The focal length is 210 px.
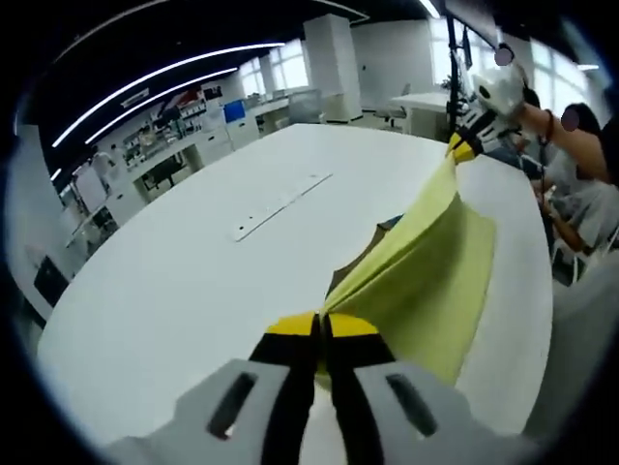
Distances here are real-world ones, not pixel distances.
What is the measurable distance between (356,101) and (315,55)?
135.0 cm

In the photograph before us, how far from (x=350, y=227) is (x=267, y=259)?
155mm

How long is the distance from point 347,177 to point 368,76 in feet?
15.437

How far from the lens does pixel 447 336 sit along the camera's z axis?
0.171 meters

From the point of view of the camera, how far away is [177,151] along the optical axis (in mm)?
1620

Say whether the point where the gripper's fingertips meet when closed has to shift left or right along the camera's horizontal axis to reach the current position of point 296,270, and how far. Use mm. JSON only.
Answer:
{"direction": "left", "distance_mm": 31}

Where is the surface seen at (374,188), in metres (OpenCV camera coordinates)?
(0.127, -0.096, 0.447)

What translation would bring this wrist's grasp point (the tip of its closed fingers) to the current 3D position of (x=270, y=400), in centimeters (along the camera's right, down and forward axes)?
(-1.2, 0.0, -8.0)

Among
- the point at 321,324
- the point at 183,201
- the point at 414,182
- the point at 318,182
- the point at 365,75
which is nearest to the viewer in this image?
the point at 321,324

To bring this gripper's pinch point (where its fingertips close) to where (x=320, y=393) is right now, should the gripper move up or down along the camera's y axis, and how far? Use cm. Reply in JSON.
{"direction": "down", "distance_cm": 12.5}

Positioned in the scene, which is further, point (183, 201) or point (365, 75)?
point (365, 75)

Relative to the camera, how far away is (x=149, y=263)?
0.375 metres

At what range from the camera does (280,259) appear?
1.086 feet

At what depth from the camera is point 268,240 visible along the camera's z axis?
371mm

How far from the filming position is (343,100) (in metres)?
3.404

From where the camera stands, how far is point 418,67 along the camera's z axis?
111.16 inches

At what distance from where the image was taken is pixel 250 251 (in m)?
0.356

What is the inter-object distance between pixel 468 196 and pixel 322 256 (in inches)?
14.40

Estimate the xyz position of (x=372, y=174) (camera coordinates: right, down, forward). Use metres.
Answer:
(0.138, -0.141, 0.495)

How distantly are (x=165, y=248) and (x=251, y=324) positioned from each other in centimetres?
34.2

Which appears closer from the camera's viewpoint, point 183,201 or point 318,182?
point 318,182

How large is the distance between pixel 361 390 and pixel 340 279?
0.232 metres

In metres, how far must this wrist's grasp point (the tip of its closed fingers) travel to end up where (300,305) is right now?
0.148

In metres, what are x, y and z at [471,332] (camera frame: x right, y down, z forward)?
(0.186, 0.124, 0.174)

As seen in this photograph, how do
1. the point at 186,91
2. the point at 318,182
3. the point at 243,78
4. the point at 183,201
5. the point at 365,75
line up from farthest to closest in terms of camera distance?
the point at 243,78
the point at 186,91
the point at 365,75
the point at 183,201
the point at 318,182

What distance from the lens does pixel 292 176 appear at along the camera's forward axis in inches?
21.57

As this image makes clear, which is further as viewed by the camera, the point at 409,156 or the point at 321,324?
the point at 409,156
